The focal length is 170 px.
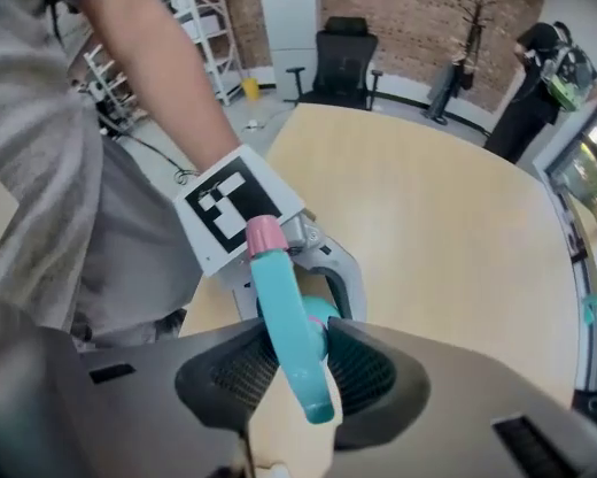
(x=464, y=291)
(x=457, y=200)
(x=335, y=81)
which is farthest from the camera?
(x=335, y=81)

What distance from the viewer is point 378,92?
1.85 metres

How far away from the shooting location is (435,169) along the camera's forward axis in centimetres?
32.4

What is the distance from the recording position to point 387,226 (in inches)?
11.29

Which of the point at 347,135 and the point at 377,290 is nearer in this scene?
the point at 377,290

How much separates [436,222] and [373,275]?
174 mm

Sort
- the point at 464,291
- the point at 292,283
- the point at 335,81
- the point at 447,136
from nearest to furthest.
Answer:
1. the point at 292,283
2. the point at 464,291
3. the point at 447,136
4. the point at 335,81

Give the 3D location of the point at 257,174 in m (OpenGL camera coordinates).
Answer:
(-0.028, 0.044, -0.112)

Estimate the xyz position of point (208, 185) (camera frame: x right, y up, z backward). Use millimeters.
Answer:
(-62, 36, -110)

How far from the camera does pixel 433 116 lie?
1628mm

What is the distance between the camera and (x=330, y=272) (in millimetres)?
163

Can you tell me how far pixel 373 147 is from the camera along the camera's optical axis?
359mm

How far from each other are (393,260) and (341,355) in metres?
0.22

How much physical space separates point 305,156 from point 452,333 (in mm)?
445

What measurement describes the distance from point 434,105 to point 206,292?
9.415ft

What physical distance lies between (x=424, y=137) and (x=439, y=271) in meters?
0.37

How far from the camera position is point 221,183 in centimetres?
11.0

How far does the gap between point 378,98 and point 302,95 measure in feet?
5.30

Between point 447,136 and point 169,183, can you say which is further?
point 169,183

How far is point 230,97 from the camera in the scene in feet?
6.74

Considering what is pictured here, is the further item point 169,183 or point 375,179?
point 169,183

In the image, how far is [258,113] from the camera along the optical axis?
187.9 cm

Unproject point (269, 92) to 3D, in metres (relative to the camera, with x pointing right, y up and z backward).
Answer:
(-0.459, 2.175, -2.099)
